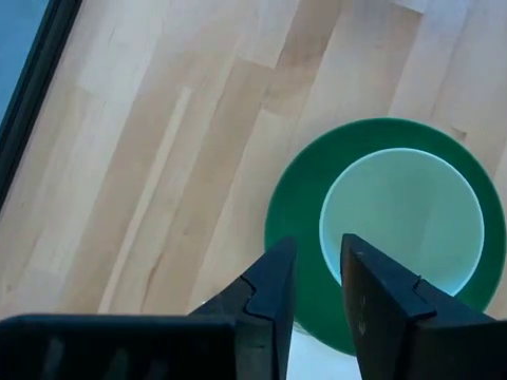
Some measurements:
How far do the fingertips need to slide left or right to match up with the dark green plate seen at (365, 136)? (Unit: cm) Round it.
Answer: 7 centimetres right.
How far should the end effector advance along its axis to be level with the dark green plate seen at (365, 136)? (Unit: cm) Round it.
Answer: 27 centimetres or so.
